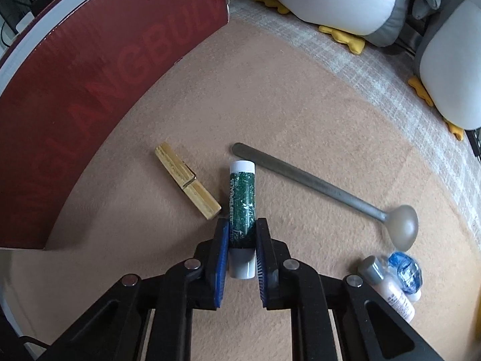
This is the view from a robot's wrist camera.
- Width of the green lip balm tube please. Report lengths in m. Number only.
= 0.015
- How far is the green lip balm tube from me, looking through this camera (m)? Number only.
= 0.113
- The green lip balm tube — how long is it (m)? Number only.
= 0.070
